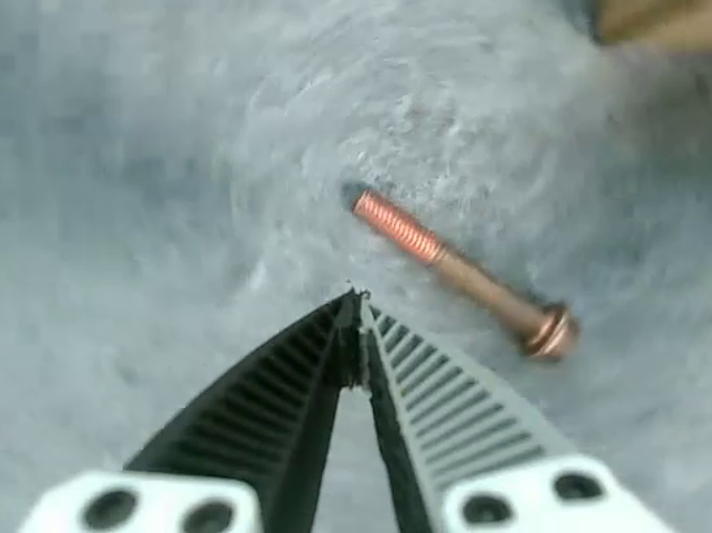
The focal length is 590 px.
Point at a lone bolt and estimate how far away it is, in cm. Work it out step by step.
Location: (459, 273)
Edges: (352, 212), (571, 344)
Size in pixels = √((571 − 352)² + (344 − 212)²) = 256 px
Actual size ≈ 7.8 cm
Depth = focal length × actual size ÷ size in pixels = 590 × 7.8 ÷ 256 = 18.0 cm
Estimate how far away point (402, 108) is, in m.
0.177
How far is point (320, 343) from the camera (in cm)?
11.6
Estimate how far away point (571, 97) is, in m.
0.180
